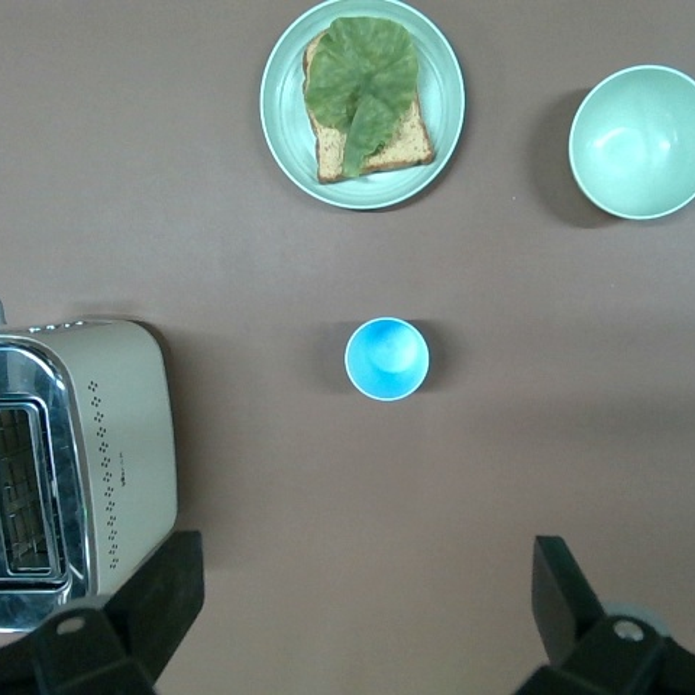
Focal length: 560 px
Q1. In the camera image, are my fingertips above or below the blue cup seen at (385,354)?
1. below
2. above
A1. 1

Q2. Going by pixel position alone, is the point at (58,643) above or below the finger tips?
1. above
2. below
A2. 2

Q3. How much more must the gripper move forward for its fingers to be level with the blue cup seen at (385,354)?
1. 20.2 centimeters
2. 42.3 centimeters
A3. 2

